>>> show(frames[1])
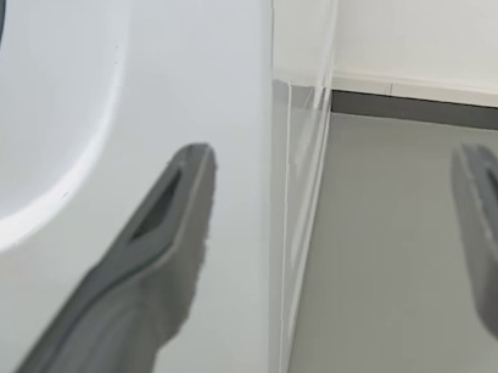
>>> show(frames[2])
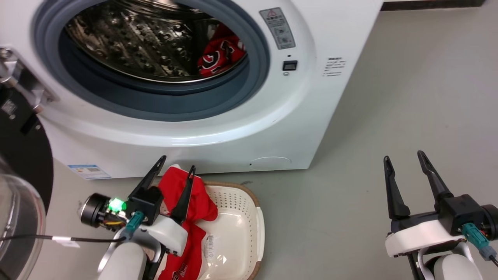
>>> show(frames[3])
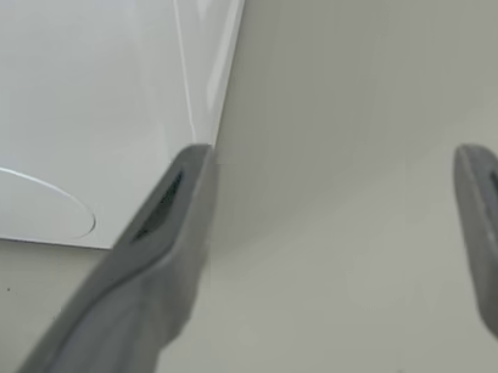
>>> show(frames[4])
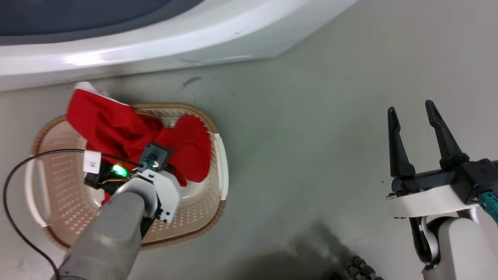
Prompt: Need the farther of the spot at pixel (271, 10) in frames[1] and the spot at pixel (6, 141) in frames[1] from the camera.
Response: the spot at pixel (6, 141) in frames[1]

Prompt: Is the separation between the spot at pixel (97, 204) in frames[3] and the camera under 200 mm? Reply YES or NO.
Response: NO

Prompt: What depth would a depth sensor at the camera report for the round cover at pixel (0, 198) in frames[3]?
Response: 405 mm

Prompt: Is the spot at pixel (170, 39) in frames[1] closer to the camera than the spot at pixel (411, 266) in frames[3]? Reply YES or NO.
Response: YES

